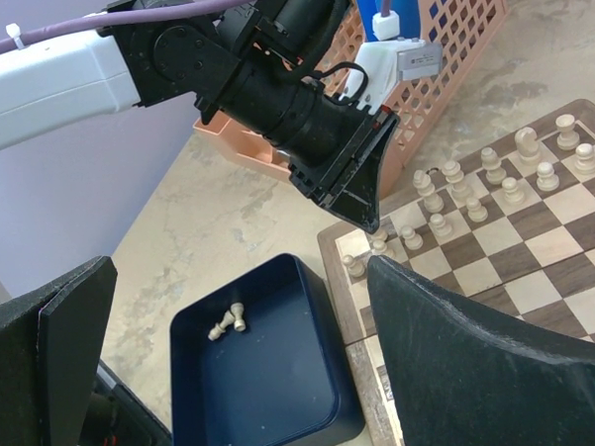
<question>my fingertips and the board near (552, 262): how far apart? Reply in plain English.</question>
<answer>That's about 0.309 meters.</answer>
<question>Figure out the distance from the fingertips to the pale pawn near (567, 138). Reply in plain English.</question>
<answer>Looks like 0.373 meters.</answer>
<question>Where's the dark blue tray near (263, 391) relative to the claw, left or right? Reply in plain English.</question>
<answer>Should be right.</answer>
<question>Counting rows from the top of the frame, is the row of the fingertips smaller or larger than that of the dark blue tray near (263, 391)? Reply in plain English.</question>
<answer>The row number is smaller for the fingertips.</answer>
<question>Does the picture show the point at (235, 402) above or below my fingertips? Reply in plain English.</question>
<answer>The point at (235, 402) appears below the fingertips in the picture.</answer>
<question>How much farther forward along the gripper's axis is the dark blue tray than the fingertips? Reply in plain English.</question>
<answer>Something like 0.062 meters.</answer>
